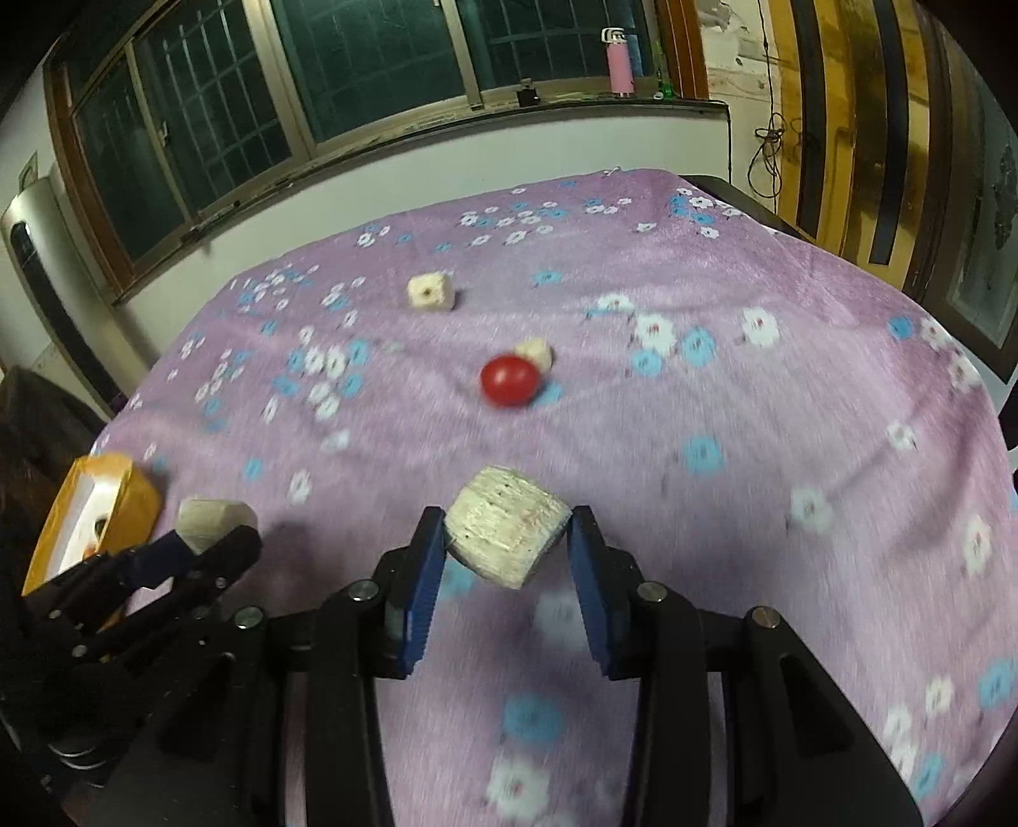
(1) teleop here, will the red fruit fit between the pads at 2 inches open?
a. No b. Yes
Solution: b. Yes
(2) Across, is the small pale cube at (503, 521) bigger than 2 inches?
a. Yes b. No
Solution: b. No
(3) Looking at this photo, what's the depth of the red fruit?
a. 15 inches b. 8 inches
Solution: b. 8 inches
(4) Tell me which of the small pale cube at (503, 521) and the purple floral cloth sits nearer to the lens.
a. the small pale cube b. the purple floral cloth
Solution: a. the small pale cube
